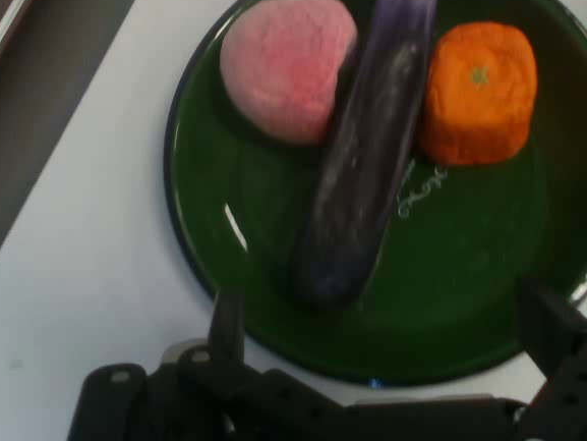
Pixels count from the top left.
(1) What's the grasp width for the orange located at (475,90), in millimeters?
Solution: Around 47 mm across.
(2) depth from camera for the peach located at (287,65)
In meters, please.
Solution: Its depth is about 0.289 m.
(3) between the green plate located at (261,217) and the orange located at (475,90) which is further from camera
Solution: The green plate is the more distant one.
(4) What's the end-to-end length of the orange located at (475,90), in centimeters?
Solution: Somewhere around 6.8 cm.
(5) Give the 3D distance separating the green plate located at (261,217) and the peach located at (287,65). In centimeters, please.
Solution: It's about 8.5 cm.
